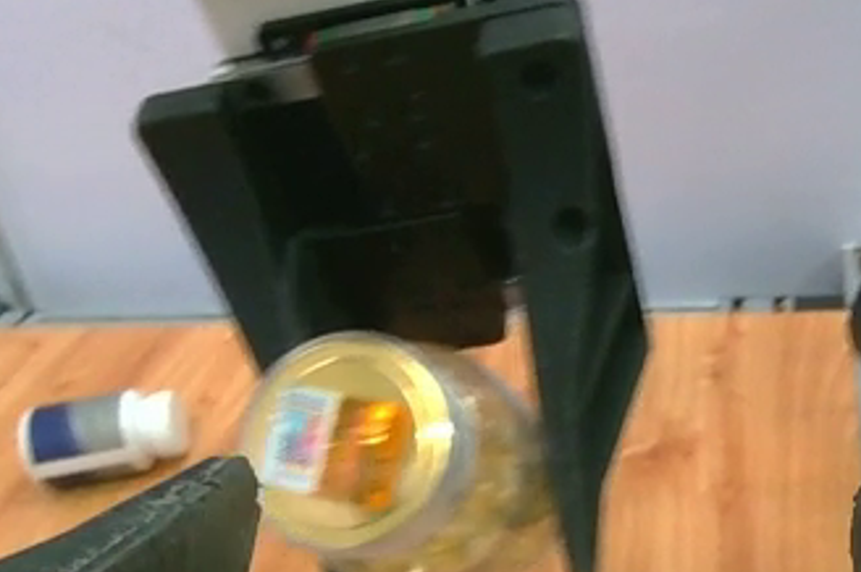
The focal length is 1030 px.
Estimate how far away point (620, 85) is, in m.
0.74
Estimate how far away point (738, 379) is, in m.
0.64
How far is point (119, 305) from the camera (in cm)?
92.4
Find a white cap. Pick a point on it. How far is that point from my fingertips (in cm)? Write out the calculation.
Where the fingertips would meet: at (549, 491), depth ~ 14.9 cm
White cap: at (156, 421), depth ~ 61.7 cm
Forward = object depth - fingertip depth = 61.7 - 14.9 = 46.8 cm
Right of the fingertips ~ -23.9 cm
Down from the fingertips ~ 1.6 cm
Straight-line distance = sqrt(forward**2 + right**2 + down**2) = sqrt(46.8**2 + (-23.9)**2 + 1.6**2) = 52.6 cm
